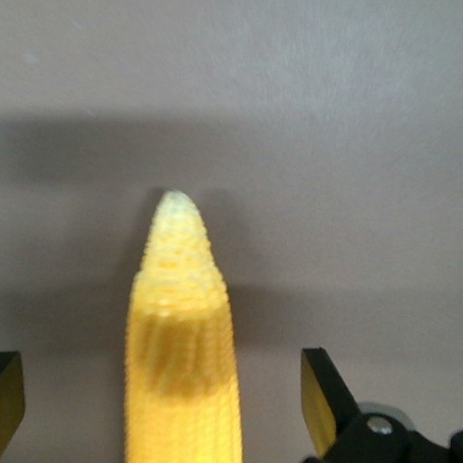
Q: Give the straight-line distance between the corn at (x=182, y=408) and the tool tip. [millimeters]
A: 20 mm
